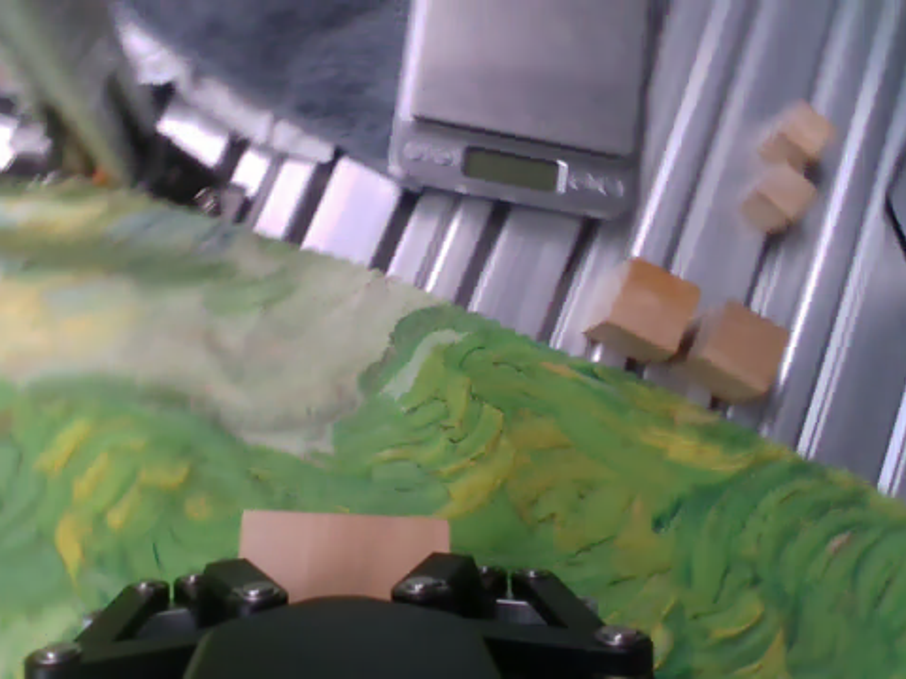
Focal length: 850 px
1. Between the block at (644,302) and the cube at (778,200), which one has the shorter length in reality? Return JSON.
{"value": "cube"}
2. For the digital scale at (523,78), the stationary target, which direction must the cube at (778,200) be moved horizontally in the image? Return JSON.
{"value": "left"}
3. Moving the cube at (778,200) toward the digital scale at (523,78): up or down, as seen in the picture? Return JSON.
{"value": "up"}
4. vertically in the picture, does the cube at (778,200) go down or up to reach the block at (644,302)? Return JSON.
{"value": "down"}
